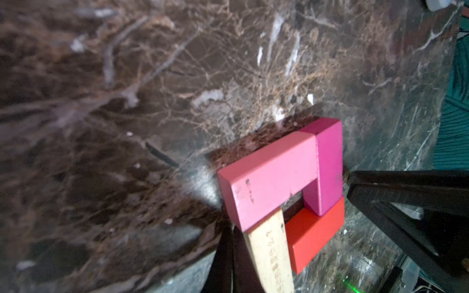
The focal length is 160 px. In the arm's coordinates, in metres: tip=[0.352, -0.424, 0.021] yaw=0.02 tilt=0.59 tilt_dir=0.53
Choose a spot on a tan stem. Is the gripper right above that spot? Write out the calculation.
Tan stem: at (271, 253)
Spot straight below the gripper: (228, 232)
Error right in the picture ≈ 0.022 m
Error up in the picture ≈ -0.012 m
Picture right, in the arm's axes = (cos(yaw), sin(yaw)) = (cos(0.02), sin(0.02)) = (1.000, 0.020)
Picture up, in the arm's axes = (-sin(yaw), cos(yaw)) = (-0.020, 1.000)
Move = error right × picture right + error up × picture up = 0.022 × (1.000, 0.020) + (-0.012) × (-0.020, 1.000) = (0.022, -0.012) m
Target = tip + move = (0.352, -0.424) + (0.022, -0.012) = (0.374, -0.436) m
Distance to move = √(0.022² + (-0.012)²) = 0.025 m
Lined up (within 0.02 m)? 0.025 ≥ 0.02, so no
